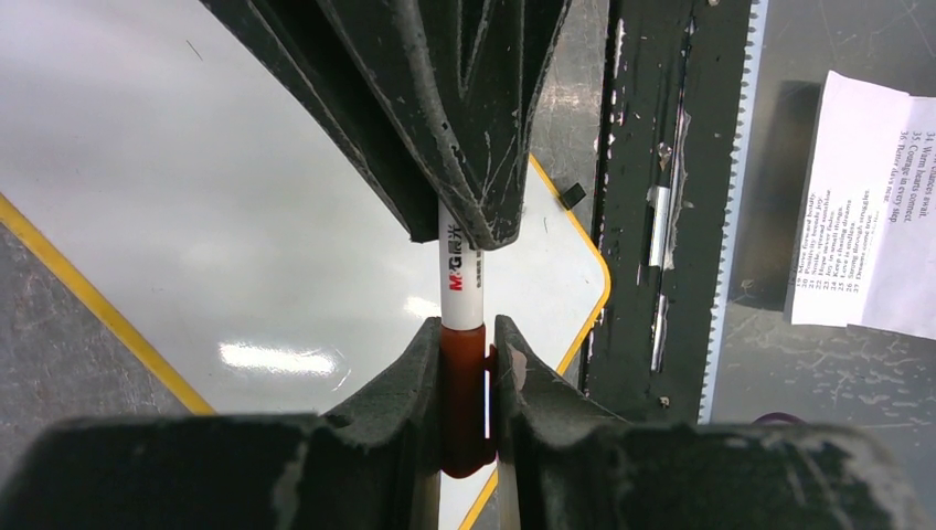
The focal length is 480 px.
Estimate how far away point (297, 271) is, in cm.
23.4
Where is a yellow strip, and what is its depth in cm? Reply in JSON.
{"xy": [482, 502], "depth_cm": 26.4}
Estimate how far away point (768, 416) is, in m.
0.465
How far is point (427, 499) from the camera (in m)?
0.084
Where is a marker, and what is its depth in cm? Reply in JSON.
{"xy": [466, 364], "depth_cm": 11.0}
